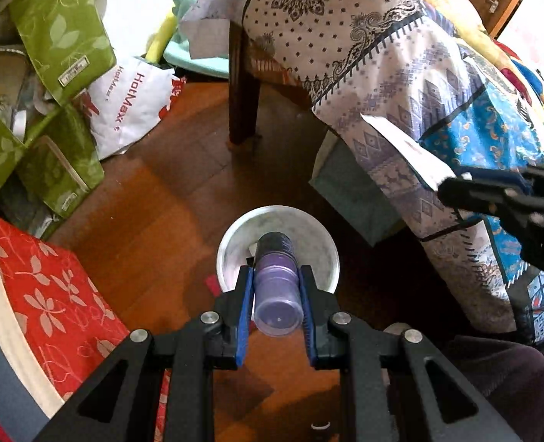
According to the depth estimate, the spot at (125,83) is 44.7 cm from the camera.
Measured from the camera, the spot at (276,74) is 30.1 cm away.
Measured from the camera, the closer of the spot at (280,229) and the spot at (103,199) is the spot at (280,229).
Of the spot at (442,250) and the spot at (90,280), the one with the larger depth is the spot at (90,280).
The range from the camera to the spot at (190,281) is 49.6 cm.
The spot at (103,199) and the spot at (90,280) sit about 22.1 cm from each other.
